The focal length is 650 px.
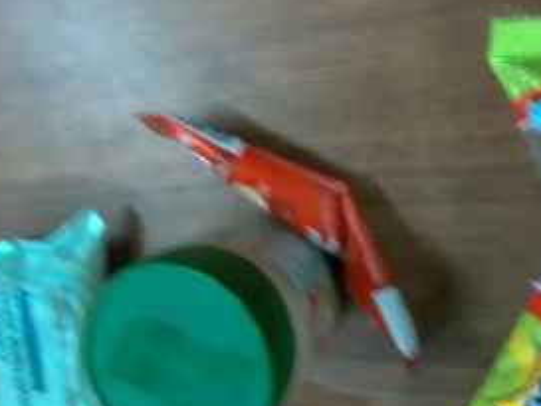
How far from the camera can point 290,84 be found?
0.849ft

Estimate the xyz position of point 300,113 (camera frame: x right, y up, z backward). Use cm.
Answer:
(1.2, 3.6, -25.9)

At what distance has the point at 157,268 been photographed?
0.195 m

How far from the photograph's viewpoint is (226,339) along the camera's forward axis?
0.626 ft

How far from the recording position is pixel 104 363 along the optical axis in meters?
0.207

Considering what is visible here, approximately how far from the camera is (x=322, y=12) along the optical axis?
9.85 inches

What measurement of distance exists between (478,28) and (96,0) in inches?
6.35

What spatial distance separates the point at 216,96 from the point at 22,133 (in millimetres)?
104

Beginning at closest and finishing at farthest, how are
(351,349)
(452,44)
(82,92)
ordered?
(452,44)
(351,349)
(82,92)

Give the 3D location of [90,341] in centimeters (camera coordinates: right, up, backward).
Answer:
(-6.0, -4.6, -20.9)

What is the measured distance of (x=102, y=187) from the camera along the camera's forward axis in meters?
0.296

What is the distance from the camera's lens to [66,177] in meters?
0.301

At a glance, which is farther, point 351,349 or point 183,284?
point 351,349

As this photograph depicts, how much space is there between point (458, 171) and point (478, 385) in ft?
0.276

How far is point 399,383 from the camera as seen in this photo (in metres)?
0.262

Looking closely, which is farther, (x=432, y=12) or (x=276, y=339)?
(x=432, y=12)

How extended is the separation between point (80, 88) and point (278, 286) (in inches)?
5.71

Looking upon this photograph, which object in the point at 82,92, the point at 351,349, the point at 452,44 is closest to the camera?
the point at 452,44

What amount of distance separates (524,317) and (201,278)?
110mm

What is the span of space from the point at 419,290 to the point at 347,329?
34 mm

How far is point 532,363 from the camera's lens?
20.8cm

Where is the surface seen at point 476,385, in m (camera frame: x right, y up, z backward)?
(0.080, -0.071, -0.252)

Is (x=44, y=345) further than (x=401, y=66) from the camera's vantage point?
Yes
